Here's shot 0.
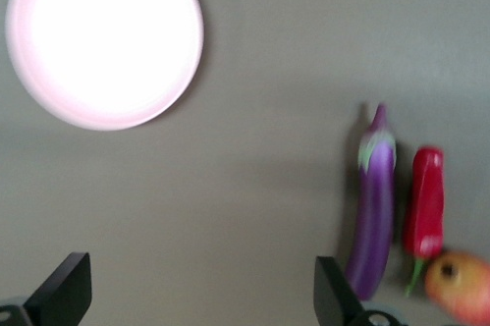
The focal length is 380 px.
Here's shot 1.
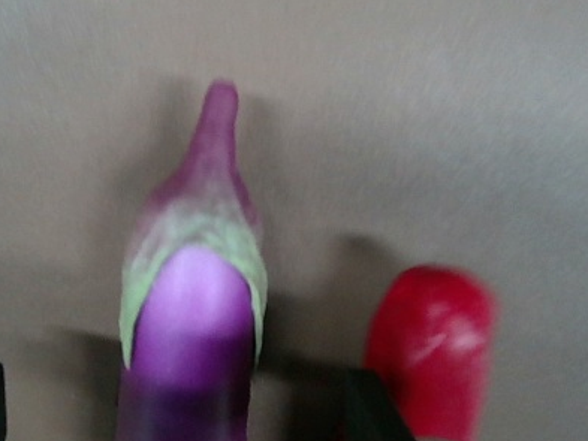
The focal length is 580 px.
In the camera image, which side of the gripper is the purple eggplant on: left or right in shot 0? right
